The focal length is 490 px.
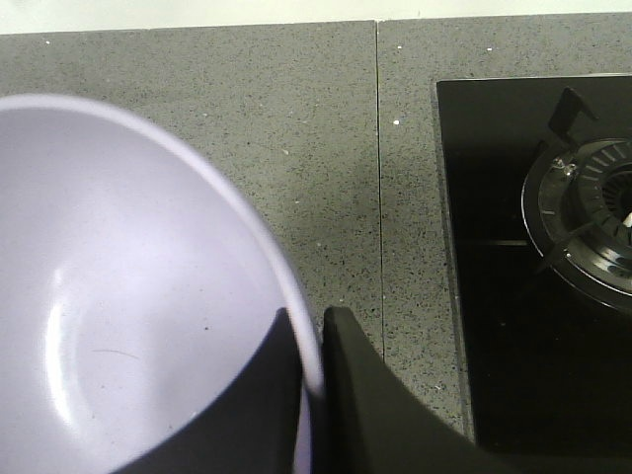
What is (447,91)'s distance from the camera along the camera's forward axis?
0.500 m

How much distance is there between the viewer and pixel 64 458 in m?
0.157

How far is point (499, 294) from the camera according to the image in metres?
0.384

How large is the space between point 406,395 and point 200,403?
9.8 cm

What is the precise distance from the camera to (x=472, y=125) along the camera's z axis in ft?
1.553

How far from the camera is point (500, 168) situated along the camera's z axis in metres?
0.445

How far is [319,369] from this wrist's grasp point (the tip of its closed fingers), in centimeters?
2.3

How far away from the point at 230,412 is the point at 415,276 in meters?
0.342

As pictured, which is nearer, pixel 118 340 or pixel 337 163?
pixel 118 340

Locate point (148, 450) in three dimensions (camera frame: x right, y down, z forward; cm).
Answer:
(-5.3, 7.3, 15.8)

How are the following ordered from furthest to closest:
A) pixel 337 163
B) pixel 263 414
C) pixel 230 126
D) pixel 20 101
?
pixel 230 126 > pixel 337 163 > pixel 20 101 > pixel 263 414

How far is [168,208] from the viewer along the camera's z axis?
15.3 centimetres

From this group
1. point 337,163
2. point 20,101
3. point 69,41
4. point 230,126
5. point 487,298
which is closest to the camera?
point 20,101

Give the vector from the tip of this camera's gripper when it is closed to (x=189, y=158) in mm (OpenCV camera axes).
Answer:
(-34, -46, 10)

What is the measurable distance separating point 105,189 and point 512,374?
31.0cm

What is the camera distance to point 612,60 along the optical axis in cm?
50.7

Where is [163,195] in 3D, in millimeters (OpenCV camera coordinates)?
(-47, -8, 151)

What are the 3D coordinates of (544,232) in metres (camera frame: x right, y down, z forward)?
(0.184, 0.010, 0.400)

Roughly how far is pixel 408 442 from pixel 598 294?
1.211 feet

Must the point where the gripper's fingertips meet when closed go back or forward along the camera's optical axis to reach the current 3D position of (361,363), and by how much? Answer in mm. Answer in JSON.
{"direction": "back", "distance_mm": 31}

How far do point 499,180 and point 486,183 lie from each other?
0.012 m

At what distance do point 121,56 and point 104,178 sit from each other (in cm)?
49.6

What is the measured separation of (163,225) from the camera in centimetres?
15.7

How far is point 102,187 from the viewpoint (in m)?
0.155

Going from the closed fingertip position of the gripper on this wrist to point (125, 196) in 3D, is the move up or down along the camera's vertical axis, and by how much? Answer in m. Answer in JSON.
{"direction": "up", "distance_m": 0.038}

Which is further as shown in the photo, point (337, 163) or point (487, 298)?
point (337, 163)

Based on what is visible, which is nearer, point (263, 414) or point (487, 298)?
point (263, 414)
